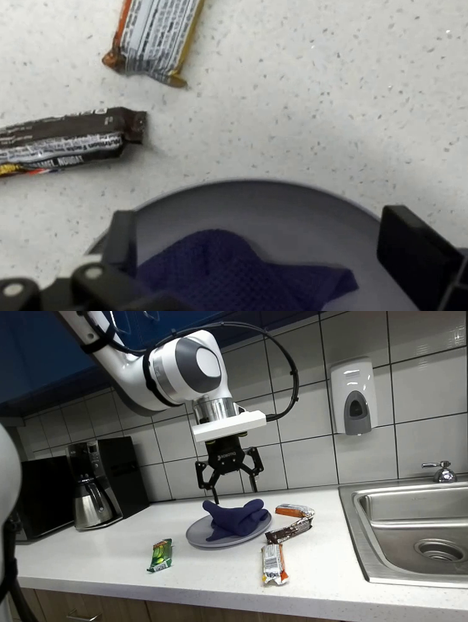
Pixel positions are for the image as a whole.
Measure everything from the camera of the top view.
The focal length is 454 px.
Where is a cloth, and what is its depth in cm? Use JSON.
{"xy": [219, 279], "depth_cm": 26.8}
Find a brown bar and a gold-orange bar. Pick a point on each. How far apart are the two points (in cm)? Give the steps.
Brown bar: at (38, 146), depth ≈ 26.6 cm
Gold-orange bar: at (165, 16), depth ≈ 23.8 cm
Gap in the image plane ≈ 10.0 cm
Depth gap = 26.6 − 23.8 = 2.8 cm
Distance = √(gap in the image plane² + depth gap²) = √(10.0² + 2.8²) = 10.4 cm
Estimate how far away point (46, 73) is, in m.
0.276
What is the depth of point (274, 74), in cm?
27.1
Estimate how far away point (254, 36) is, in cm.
26.4
